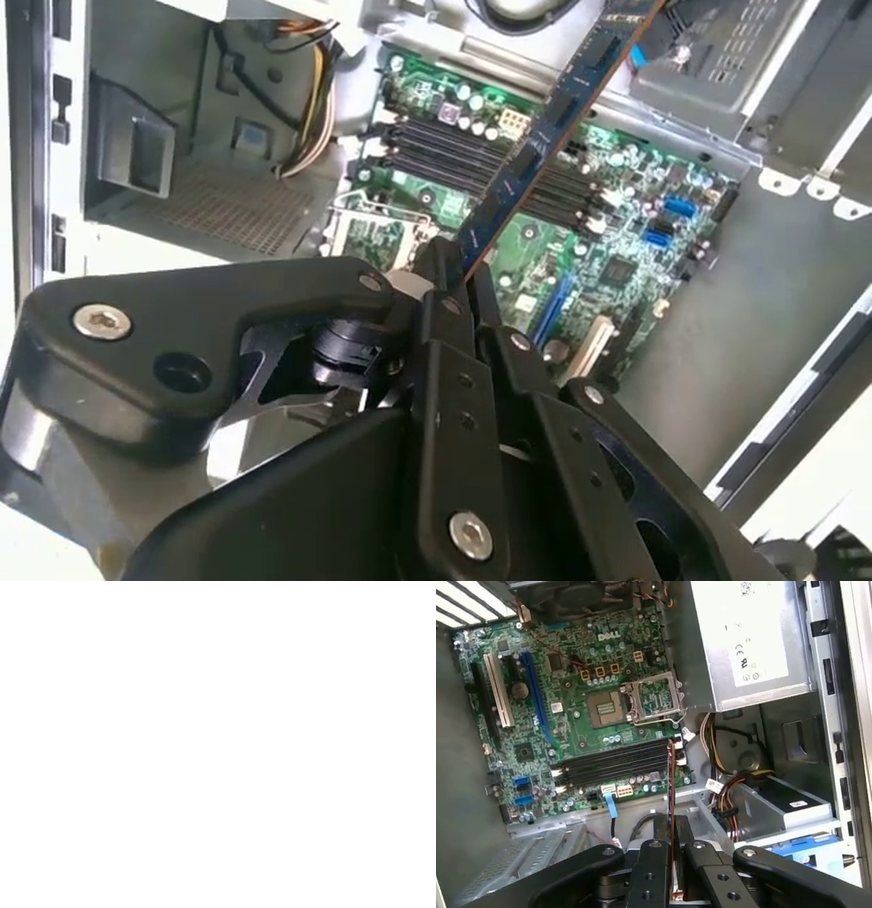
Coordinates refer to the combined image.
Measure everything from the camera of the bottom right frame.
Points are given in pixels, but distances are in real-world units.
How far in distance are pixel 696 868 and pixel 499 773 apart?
33.4cm

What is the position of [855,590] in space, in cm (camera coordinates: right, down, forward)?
(14.3, -10.9, 20.7)

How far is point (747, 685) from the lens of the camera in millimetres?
225

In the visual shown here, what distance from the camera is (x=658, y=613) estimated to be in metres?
0.355

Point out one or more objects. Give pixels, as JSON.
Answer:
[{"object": "ram", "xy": [671, 786]}]

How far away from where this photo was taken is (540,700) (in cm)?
34.8

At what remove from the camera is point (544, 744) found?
361mm

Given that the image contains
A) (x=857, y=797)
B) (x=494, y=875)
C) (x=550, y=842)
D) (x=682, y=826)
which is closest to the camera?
(x=682, y=826)

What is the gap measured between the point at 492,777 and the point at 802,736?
343 millimetres

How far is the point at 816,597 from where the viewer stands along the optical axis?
212 millimetres

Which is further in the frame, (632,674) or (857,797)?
(632,674)

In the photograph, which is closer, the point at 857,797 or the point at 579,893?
the point at 579,893

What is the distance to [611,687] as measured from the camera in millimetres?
358

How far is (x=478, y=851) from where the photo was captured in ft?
1.010

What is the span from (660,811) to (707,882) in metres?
0.310

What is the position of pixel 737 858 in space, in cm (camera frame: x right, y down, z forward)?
(3.0, 4.1, 10.6)

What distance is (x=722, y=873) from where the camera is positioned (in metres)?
0.093

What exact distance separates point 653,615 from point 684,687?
0.096 metres
